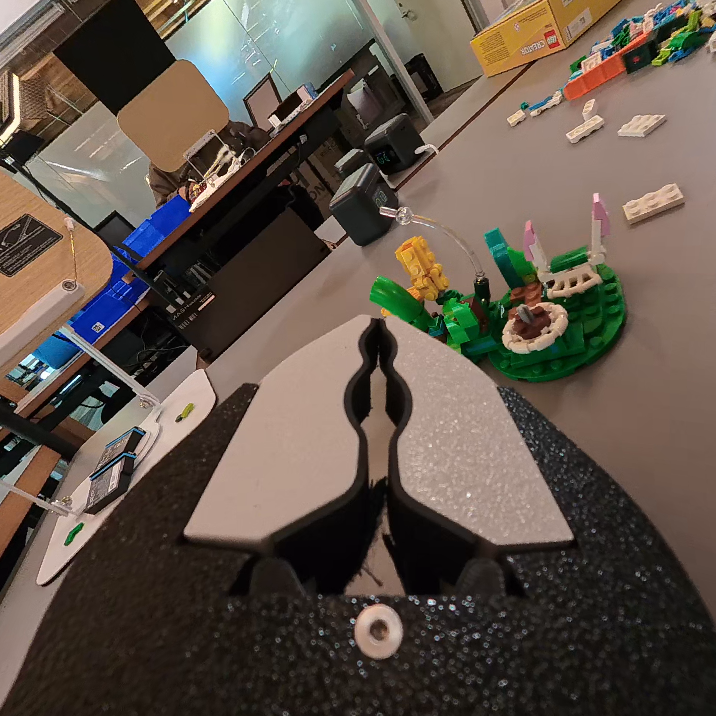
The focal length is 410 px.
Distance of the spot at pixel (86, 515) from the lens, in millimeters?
427 millimeters or so.
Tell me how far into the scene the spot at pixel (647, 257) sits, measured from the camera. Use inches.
Roughly 7.3 inches.
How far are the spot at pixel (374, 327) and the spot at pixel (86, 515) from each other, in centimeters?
Approximately 44.7 centimeters.
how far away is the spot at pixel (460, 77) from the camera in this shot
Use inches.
Its depth is about 177.0 inches.
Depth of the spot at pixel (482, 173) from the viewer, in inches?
The spot at pixel (482, 173) sits about 15.2 inches away.
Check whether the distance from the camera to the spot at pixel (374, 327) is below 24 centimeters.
Yes
